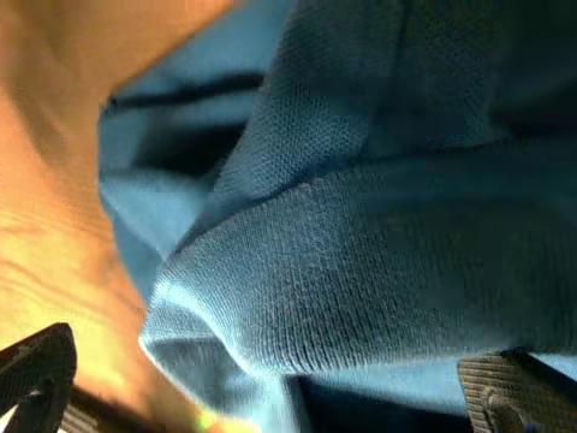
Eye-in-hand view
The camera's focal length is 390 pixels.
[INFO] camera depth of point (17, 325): 46.0 cm.
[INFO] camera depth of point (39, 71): 27.0 cm.
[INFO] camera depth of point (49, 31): 25.0 cm.
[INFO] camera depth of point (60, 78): 26.1 cm.
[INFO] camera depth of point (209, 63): 18.8 cm.
